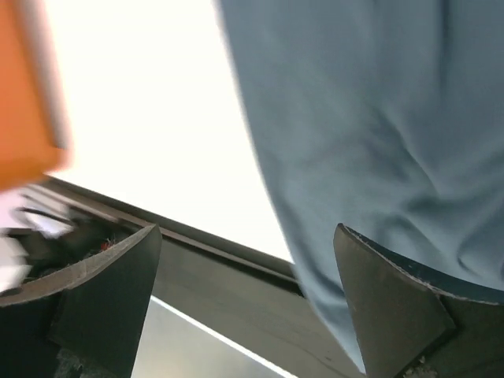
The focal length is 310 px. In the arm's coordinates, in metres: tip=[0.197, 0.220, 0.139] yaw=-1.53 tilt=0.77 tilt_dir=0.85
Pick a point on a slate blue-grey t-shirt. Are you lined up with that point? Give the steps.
Slate blue-grey t-shirt: at (373, 98)
Spot straight below the gripper: (341, 167)
Error right in the image ≈ 0.019 m
Error up in the image ≈ 0.056 m
Image right, in the arm's axes = (cos(yaw), sin(yaw)) = (cos(-1.53), sin(-1.53)) = (0.041, -0.999)
Image up, in the arm's axes = (-sin(yaw), cos(yaw)) = (0.999, 0.041)
Move = error right × image right + error up × image up = 0.019 × (0.041, -0.999) + 0.056 × (0.999, 0.041) = (0.057, -0.017) m
Goal = tip + move = (0.197, 0.220) + (0.057, -0.017) = (0.254, 0.203) m
Length of the move = √(0.057² + (-0.017)²) = 0.059 m
Lined up (within 0.02 m)? 0.059 ≥ 0.02, so no
